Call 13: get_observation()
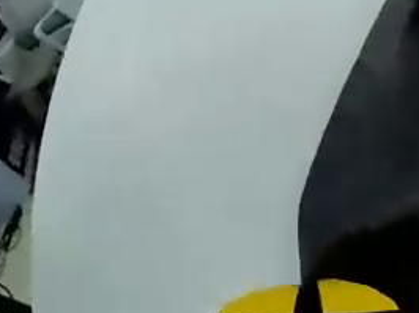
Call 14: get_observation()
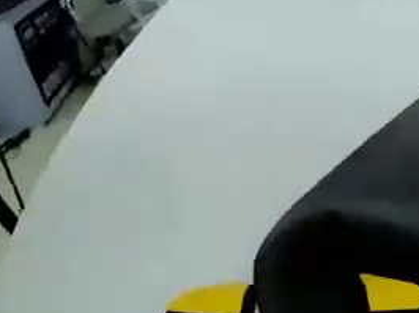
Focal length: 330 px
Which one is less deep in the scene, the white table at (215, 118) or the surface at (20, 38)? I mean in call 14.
the white table at (215, 118)
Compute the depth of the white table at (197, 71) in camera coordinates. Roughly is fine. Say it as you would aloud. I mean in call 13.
twenty-seven centimetres
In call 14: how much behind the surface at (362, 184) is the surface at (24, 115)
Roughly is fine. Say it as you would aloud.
one hundred seventy centimetres
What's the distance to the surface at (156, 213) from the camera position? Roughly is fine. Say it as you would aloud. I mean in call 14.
twenty-two centimetres
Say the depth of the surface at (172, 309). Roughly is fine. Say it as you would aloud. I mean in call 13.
seventeen centimetres
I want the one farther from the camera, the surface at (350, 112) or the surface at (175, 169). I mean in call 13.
the surface at (175, 169)
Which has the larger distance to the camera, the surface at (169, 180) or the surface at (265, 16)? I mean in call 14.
the surface at (265, 16)
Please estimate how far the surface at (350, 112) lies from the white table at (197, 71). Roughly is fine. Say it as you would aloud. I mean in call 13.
fourteen centimetres
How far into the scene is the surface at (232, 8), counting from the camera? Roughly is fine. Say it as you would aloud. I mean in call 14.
fifty-one centimetres
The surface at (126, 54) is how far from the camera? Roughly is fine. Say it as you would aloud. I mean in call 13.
thirty-six centimetres
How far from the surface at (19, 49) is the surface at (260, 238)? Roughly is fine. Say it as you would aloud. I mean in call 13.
two hundred fifteen centimetres
